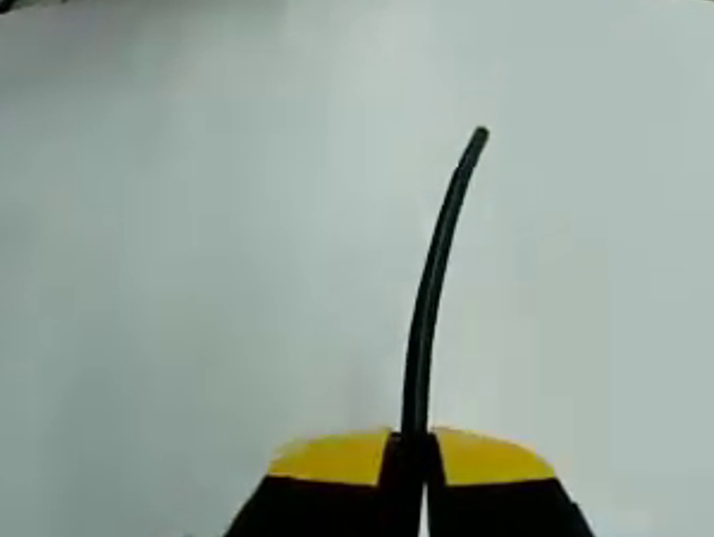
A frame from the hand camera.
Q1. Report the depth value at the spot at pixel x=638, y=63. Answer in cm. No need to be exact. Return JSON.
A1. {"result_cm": 30}

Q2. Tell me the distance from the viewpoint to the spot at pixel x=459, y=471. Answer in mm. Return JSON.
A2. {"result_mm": 89}

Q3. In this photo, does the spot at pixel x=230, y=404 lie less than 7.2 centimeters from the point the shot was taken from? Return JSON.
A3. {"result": false}

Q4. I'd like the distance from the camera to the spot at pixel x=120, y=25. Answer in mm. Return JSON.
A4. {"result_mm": 314}

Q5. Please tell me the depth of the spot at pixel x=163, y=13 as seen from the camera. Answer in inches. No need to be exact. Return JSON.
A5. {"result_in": 13}

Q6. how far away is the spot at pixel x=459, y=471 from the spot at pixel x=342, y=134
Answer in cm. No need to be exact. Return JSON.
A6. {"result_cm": 20}

